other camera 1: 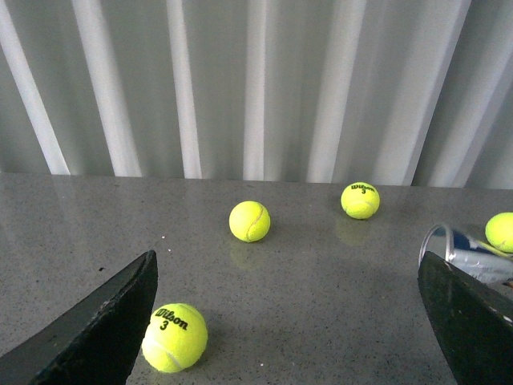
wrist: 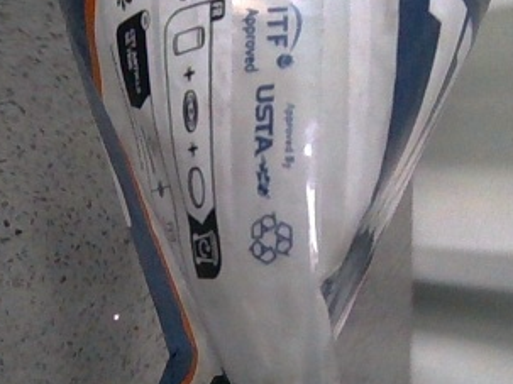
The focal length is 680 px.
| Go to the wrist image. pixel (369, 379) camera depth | 48.3 cm |
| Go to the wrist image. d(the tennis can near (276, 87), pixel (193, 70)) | 0.9 cm |
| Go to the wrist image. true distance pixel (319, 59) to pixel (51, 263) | 17.0 cm |
